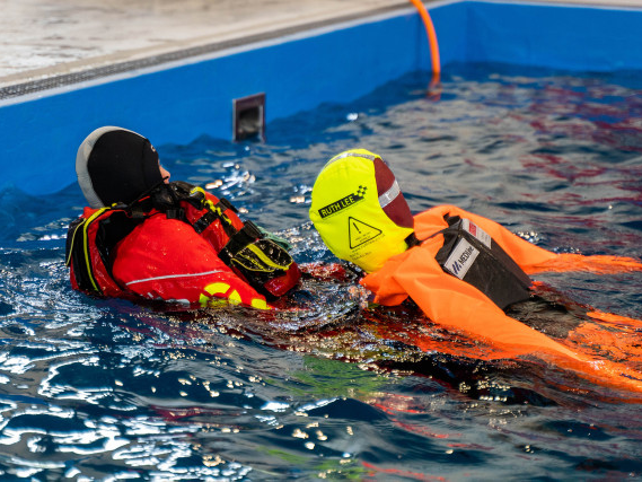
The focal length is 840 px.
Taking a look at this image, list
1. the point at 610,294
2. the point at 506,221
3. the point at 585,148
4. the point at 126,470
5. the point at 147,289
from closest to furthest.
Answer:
1. the point at 126,470
2. the point at 147,289
3. the point at 610,294
4. the point at 506,221
5. the point at 585,148

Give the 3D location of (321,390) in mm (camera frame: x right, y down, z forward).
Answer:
(0, 574, 3223)

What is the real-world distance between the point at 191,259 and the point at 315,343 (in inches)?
24.1

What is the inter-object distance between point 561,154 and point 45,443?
499 cm

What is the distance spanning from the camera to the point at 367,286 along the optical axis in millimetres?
3363

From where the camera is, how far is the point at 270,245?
3.68 m

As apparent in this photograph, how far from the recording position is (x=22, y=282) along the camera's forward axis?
4.19 metres

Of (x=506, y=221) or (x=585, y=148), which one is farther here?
(x=585, y=148)

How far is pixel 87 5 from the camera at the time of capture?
935cm

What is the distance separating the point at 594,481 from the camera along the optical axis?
8.77 ft

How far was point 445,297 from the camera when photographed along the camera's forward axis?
3110 mm

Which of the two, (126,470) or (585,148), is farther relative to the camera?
(585,148)

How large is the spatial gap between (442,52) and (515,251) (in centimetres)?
667

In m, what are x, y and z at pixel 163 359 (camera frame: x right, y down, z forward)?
(-0.65, 0.49, 3.44)

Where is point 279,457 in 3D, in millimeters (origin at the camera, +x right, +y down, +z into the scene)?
(-142, 736, 2840)

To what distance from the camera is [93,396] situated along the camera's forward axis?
3.19 metres

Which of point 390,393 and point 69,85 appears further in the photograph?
point 69,85

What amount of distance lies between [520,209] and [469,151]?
1.34 meters

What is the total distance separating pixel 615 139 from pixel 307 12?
12.4ft

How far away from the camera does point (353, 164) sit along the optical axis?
3.34 metres

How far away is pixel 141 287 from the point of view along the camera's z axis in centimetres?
349

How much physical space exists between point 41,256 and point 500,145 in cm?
397

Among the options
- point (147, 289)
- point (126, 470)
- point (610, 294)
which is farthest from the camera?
point (610, 294)
